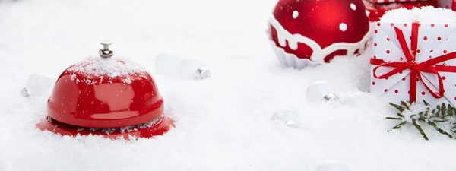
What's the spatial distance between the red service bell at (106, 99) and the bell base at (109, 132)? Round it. I get 2 centimeters.
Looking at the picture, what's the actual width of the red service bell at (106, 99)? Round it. Maybe 7 centimeters.
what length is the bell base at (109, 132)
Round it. Looks like 9 centimeters.
